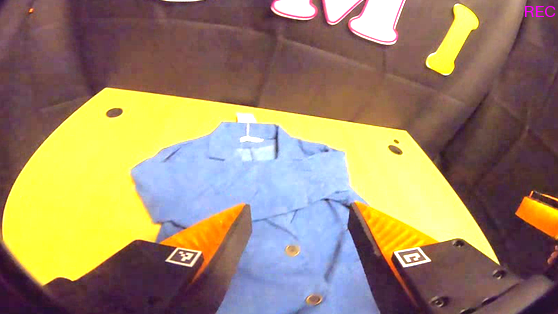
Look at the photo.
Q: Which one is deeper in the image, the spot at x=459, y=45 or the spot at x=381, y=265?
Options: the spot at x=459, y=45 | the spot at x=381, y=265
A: the spot at x=459, y=45
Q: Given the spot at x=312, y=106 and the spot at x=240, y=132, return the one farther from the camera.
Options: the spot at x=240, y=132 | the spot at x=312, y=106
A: the spot at x=312, y=106
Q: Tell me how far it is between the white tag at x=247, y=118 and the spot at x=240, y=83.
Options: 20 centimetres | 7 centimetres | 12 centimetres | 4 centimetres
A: 12 centimetres
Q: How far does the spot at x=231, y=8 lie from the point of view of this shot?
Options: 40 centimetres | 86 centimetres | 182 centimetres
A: 40 centimetres
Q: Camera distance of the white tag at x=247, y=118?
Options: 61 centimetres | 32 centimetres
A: 61 centimetres
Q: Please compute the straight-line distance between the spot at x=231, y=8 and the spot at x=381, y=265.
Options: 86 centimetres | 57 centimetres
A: 57 centimetres
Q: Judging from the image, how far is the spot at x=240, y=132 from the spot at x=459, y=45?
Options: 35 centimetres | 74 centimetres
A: 74 centimetres
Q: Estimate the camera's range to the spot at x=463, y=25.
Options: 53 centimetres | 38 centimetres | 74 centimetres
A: 38 centimetres
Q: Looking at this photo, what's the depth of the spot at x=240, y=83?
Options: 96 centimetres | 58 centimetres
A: 58 centimetres
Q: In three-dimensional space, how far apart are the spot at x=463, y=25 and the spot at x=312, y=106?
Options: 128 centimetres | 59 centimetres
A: 59 centimetres
